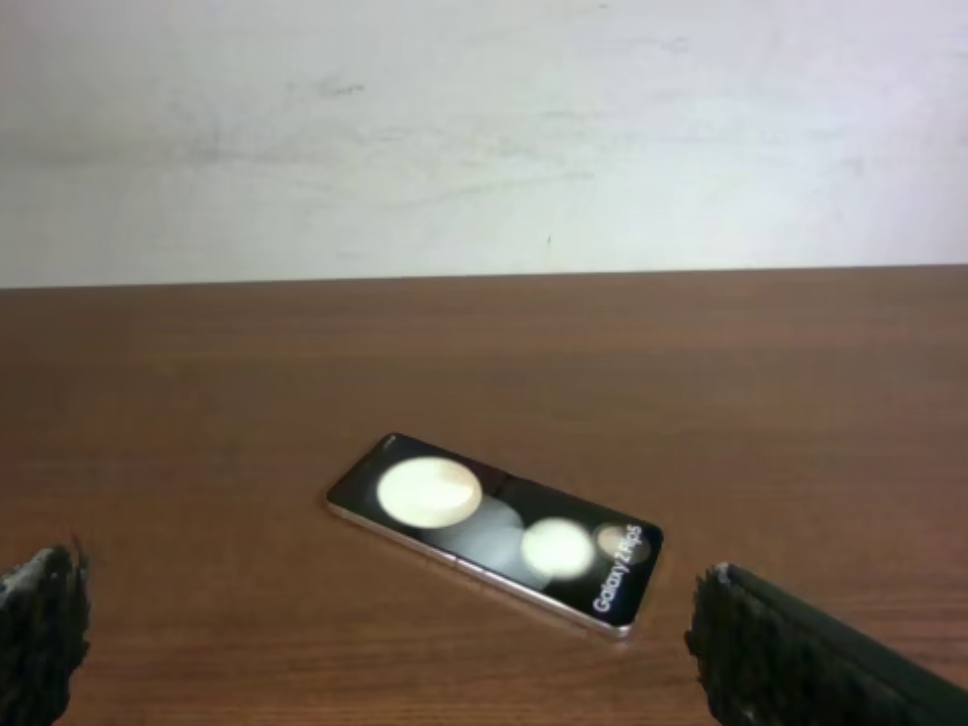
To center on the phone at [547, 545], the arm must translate right.
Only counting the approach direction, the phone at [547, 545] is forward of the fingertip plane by 7.1 in.
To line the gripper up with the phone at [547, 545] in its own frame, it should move 2.8 in to the right and 5.9 in down.
